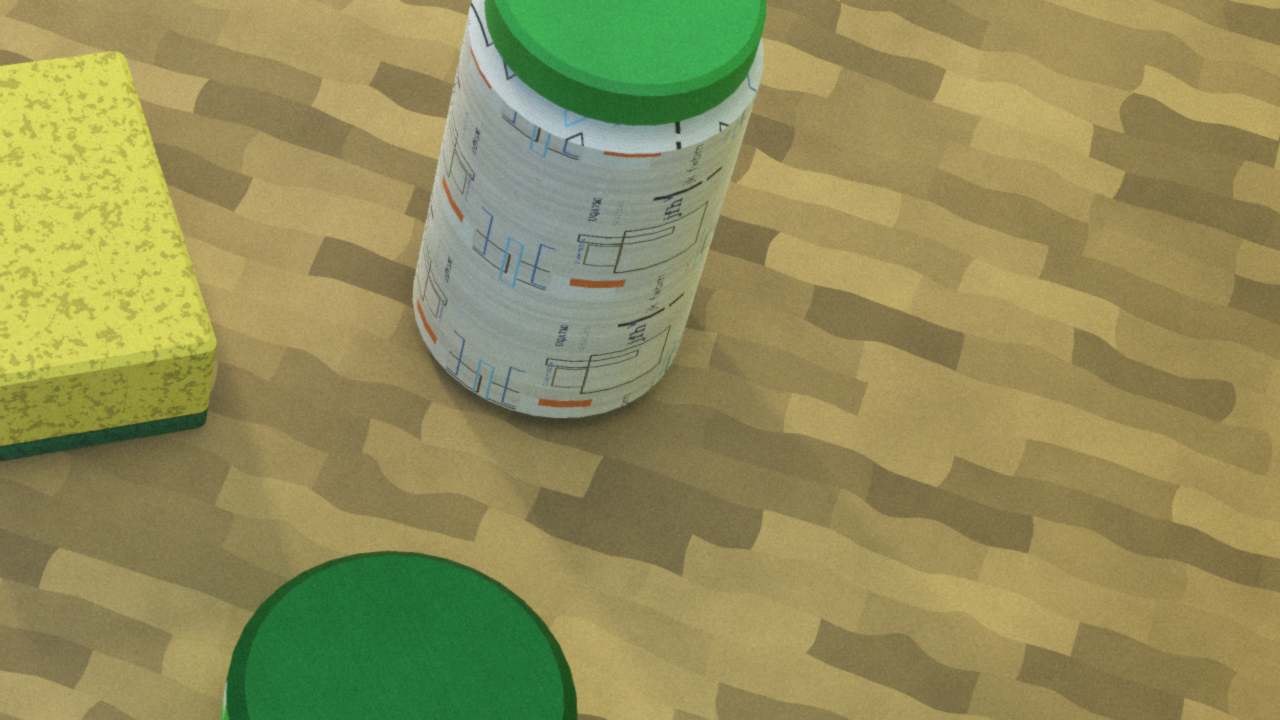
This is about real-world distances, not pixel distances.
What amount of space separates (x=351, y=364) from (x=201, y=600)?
0.086m

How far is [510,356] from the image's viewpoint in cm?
94.3

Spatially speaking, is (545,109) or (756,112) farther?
(756,112)

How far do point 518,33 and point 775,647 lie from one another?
18.0 centimetres

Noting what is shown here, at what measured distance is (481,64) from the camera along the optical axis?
0.882m

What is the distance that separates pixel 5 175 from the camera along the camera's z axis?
939mm

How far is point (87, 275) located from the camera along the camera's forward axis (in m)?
0.924

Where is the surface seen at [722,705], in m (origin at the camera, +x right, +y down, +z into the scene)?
(0.021, 0.088, 0.924)

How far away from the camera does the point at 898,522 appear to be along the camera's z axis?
3.176ft

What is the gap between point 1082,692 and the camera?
94.6 centimetres

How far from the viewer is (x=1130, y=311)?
40.39 inches

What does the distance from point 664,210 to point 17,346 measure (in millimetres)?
165

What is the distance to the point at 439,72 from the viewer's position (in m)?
1.034

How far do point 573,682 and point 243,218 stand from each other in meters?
0.183

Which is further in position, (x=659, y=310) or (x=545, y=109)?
(x=659, y=310)

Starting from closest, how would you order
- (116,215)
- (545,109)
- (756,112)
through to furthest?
(545,109)
(116,215)
(756,112)

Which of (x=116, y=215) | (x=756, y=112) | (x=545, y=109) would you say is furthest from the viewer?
(x=756, y=112)

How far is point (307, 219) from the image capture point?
0.994 m

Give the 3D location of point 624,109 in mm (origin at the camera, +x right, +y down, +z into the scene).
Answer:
(-4, -60, 866)

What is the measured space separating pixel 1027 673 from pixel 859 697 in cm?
4.7

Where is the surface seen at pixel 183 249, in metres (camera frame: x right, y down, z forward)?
(-0.118, -0.028, 0.935)

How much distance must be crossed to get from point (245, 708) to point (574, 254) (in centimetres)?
14.1
